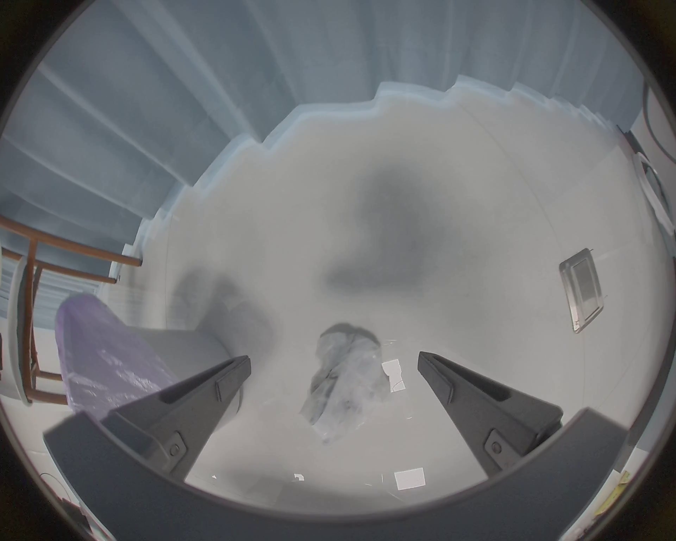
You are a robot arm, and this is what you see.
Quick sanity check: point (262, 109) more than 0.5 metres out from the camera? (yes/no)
no
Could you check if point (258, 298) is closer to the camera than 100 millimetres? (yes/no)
no
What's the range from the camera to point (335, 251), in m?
Depth: 0.255 metres.
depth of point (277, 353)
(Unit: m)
It's 0.245 metres away.
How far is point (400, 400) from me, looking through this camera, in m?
Maybe 0.195 metres.
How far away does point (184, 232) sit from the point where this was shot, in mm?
I'd estimate 348 millimetres.
